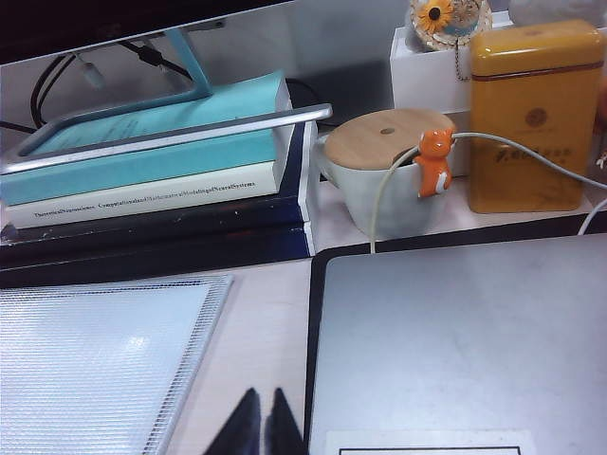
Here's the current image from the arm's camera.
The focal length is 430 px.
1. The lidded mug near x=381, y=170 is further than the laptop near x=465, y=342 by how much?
8.2 cm.
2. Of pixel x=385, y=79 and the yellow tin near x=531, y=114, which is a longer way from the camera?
Pixel x=385, y=79.
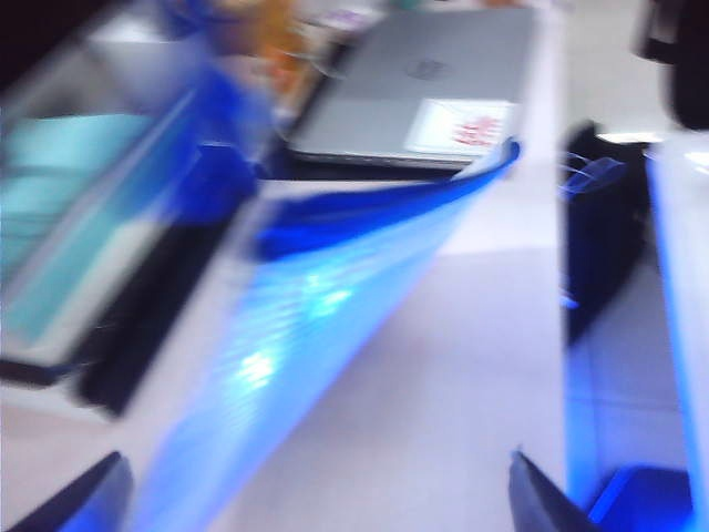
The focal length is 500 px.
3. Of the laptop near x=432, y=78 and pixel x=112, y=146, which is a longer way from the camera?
The laptop near x=432, y=78.
